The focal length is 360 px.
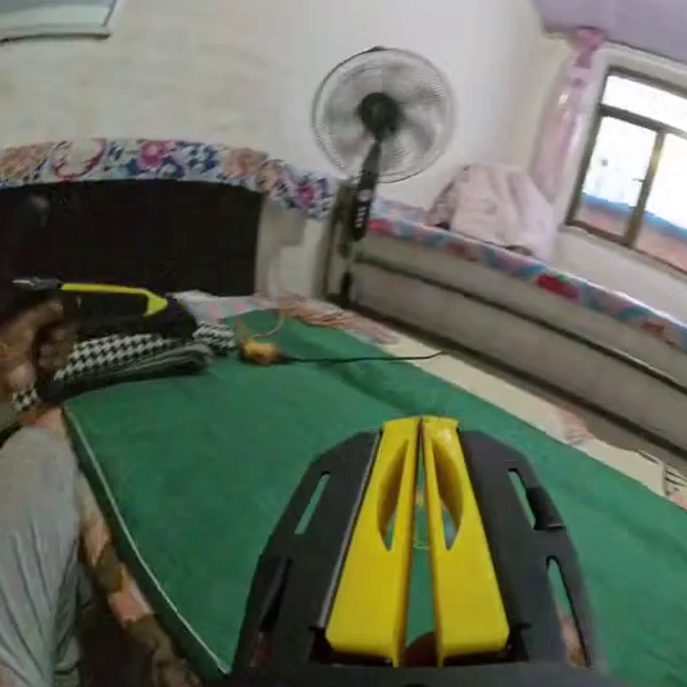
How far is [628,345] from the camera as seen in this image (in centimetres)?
106.1

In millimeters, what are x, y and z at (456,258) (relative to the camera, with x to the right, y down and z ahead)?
(458, -370, 1472)

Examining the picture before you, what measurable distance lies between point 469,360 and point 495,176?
5.401 feet

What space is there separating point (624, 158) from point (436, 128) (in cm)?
278.6

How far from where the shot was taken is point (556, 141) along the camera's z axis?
8.760 ft

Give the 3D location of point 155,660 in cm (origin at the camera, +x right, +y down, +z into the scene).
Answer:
(-22.7, 31.1, 26.8)

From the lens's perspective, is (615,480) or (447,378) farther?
(447,378)

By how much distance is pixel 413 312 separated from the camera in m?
1.665

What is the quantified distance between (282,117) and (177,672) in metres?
1.737

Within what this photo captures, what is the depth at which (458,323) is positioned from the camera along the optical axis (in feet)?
5.004

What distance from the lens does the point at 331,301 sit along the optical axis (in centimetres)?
187.2

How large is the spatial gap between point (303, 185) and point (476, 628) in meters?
1.669

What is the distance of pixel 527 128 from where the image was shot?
2.808 meters

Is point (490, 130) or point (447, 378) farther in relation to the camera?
point (490, 130)

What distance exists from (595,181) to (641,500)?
335.3 centimetres

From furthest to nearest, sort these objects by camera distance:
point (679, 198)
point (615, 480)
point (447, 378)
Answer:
point (679, 198)
point (447, 378)
point (615, 480)

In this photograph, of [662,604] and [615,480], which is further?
[615,480]

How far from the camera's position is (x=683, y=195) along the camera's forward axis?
2.221 meters

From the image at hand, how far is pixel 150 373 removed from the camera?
770mm

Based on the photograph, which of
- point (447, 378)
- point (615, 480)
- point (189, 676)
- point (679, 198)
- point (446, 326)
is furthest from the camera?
point (679, 198)

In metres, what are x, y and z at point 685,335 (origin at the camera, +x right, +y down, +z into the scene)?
(1.175, -0.105, 0.910)

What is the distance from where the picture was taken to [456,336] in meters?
1.542

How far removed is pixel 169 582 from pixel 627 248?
3.720m
